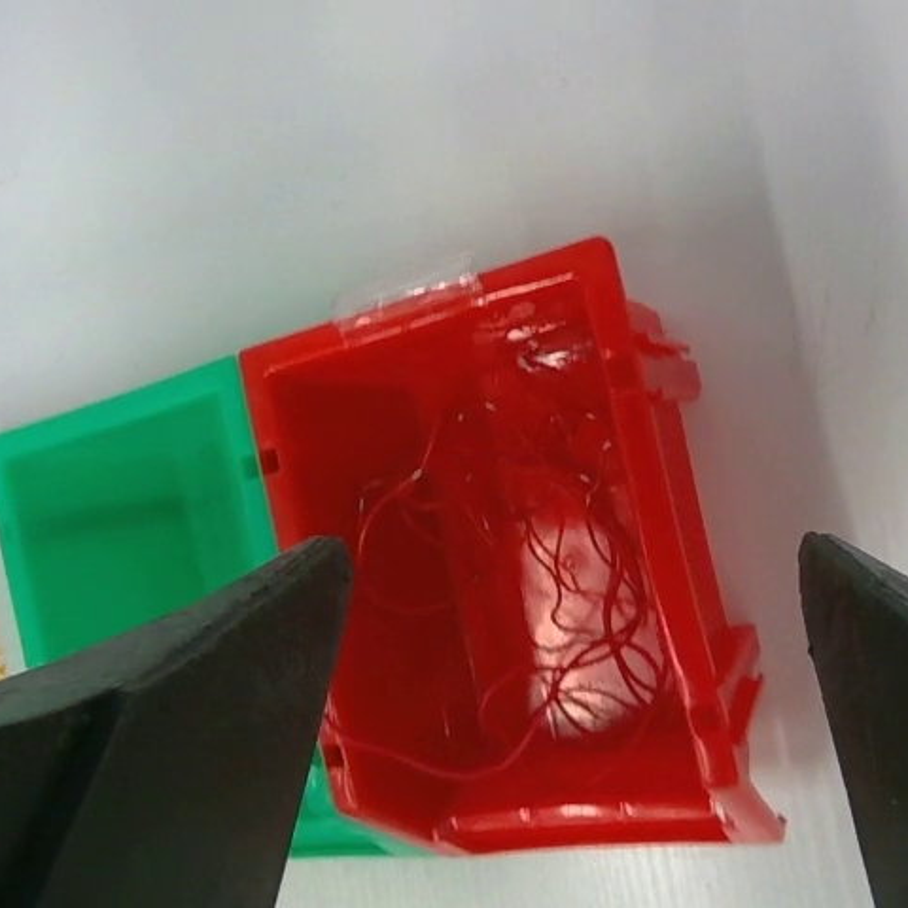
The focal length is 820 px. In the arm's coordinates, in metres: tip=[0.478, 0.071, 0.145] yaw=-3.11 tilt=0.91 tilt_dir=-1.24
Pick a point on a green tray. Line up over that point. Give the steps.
Green tray: at (127, 483)
Going straight down, the gripper lands at: (653, 515)
Gap right in the image ≈ -0.217 m
Gap up in the image ≈ 0.001 m
Image right, in the arm's axes = (cos(yaw), sin(yaw)) = (cos(-3.11), sin(-3.11)) = (-1.000, -0.032)
Image up, in the arm's axes = (-sin(yaw), cos(yaw)) = (0.032, -1.000)
Move = gap right × image right + gap up × image up = -0.217 × (-1.000, -0.032) + 0.001 × (0.032, -1.000) = (0.217, 0.006) m
Goal = tip + move = (0.478, 0.071) + (0.217, 0.006) = (0.695, 0.077) m
Distance to move = √(0.217² + 0.006²) = 0.217 m
Already lined up (within 0.02 m)? 0.217 ≥ 0.02, so no
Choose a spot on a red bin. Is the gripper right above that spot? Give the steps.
Red bin: at (466, 415)
Going straight down, the gripper lands at: (653, 515)
Gap right in the image ≈ -0.087 m
Gap up in the image ≈ 0.026 m
Image right, in the arm's axes = (cos(yaw), sin(yaw)) = (cos(-3.11), sin(-3.11)) = (-1.000, -0.032)
Image up, in the arm's axes = (-sin(yaw), cos(yaw)) = (0.032, -1.000)
Move = gap right × image right + gap up × image up = -0.087 × (-1.000, -0.032) + 0.026 × (0.032, -1.000) = (0.088, -0.023) m
Goal = tip + move = (0.478, 0.071) + (0.088, -0.023) = (0.566, 0.048) m
Distance to move = √(0.088² + (-0.023)²) = 0.091 m
Lined up (within 0.02 m)? 0.091 ≥ 0.02, so no
